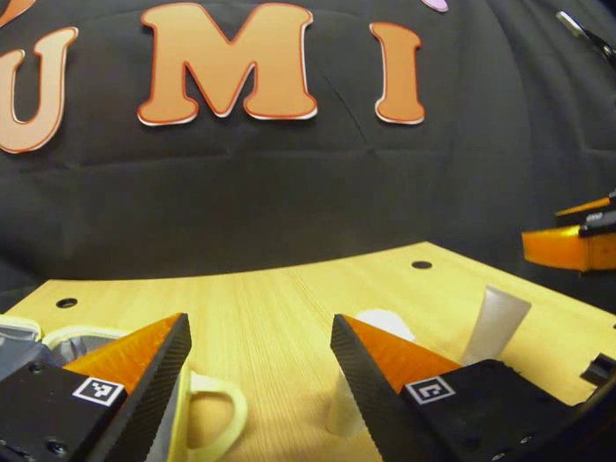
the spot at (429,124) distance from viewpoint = 683 mm
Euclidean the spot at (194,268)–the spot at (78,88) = 535 mm
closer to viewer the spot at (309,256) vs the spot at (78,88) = the spot at (78,88)
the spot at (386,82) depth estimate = 601 mm
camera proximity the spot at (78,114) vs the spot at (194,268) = the spot at (78,114)
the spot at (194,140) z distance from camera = 507 mm
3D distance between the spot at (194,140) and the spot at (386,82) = 493 mm
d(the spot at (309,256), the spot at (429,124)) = 521 mm
